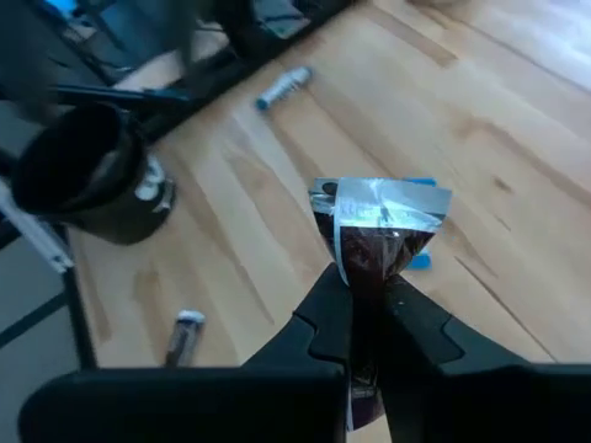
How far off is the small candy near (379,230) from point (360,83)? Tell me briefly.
Estimated: 18.4 in.
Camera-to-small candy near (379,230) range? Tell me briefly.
Depth: 3.4 in.
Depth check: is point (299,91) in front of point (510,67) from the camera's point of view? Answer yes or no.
no
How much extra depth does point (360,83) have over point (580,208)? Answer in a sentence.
It's 6.7 in farther away.
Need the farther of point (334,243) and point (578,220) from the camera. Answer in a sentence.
That would be point (578,220).
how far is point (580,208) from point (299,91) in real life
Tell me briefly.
About 14.3 in apart.
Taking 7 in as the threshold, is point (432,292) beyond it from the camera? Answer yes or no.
yes
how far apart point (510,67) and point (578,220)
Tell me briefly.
Just about 8.1 in.
